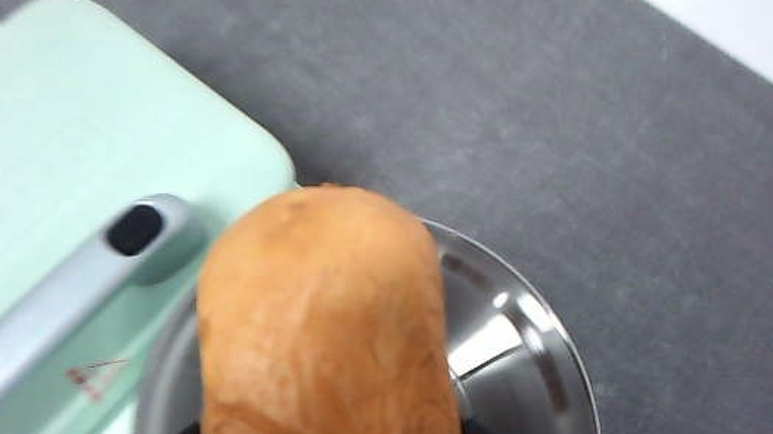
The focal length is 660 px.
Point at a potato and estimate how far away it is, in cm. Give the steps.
Position in the image: (329, 424)
Endpoints: (203, 428), (455, 407)
Apparent span = sqrt((455 - 203)^2 + (428 - 407)^2) = 253 px
Physical span: about 4.4 cm
Distance = focal length * physical span / apparent span = 660 * 4.4 / 253 = 11.5 cm
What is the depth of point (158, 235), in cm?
24.6
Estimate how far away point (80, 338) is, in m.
0.257
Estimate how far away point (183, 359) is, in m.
0.215
